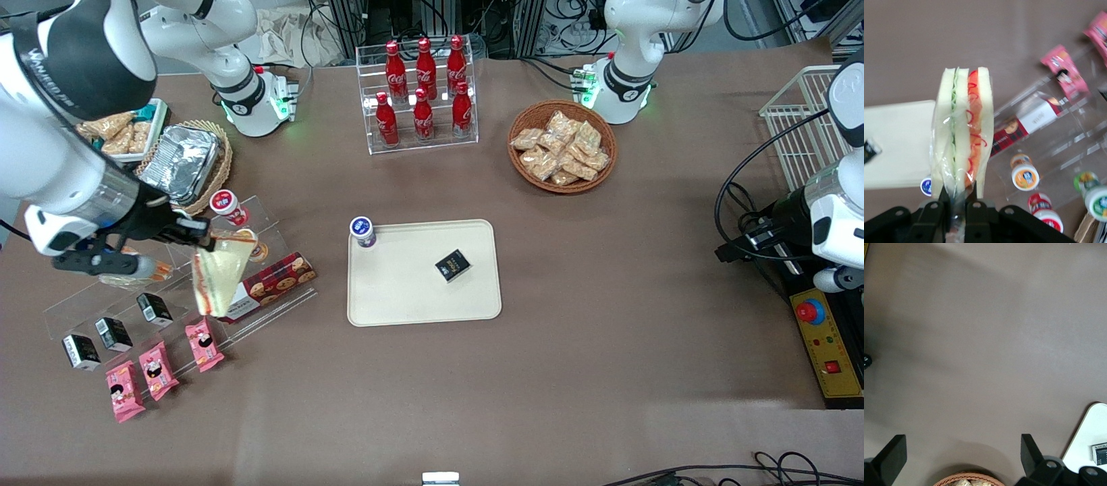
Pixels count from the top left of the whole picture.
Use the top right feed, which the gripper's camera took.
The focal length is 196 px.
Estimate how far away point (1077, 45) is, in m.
0.501
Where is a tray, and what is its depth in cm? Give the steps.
Pixel: (890, 146)
Endpoints: (880, 105), (890, 188)
Apparent span = sqrt((890 - 880)^2 + (188 - 105)^2) = 84 px
Actual span: about 27.4 cm
Distance = focal length * actual span / apparent span = 196 * 27.4 / 84 = 63.9 cm
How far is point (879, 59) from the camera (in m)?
0.578
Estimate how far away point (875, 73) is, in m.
0.587
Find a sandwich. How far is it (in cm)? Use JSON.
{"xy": [961, 132], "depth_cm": 13.5}
